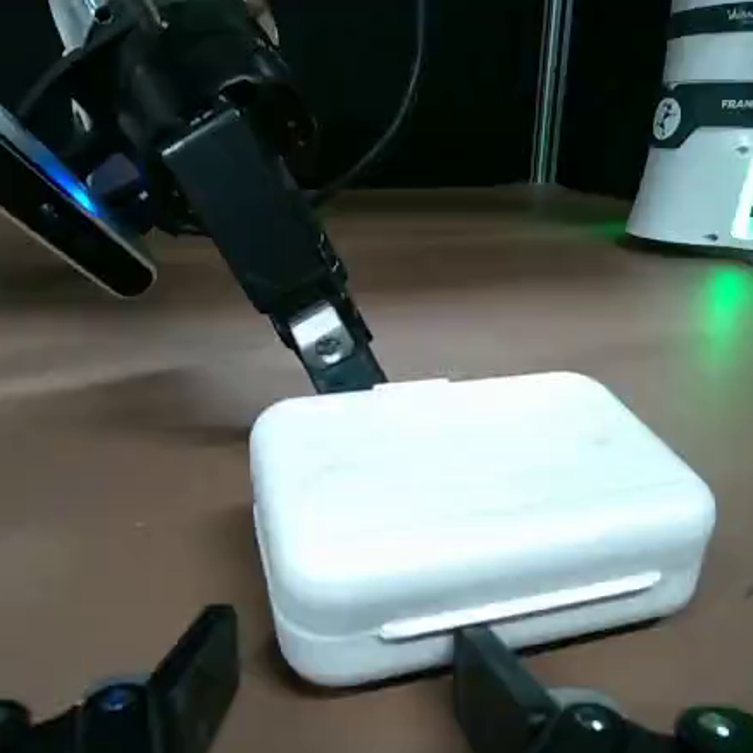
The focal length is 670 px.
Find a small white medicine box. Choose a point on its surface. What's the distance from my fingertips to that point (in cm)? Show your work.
Where the fingertips would meet: at (351, 636), depth ≈ 15.6 cm
Small white medicine box: at (424, 509), depth ≈ 15.1 cm
Ahead = object depth - fingertip depth = 15.1 - 15.6 = -0.5 cm
Right of the fingertips ≈ 1.7 cm
Down from the fingertips ≈ -3.0 cm
Total distance = √(ahead² + right² + down²) = √((-0.5)² + 1.7² + (-3.0)²) = 3.5 cm
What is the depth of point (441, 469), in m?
0.163
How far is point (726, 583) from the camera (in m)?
0.190
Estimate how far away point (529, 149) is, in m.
1.263
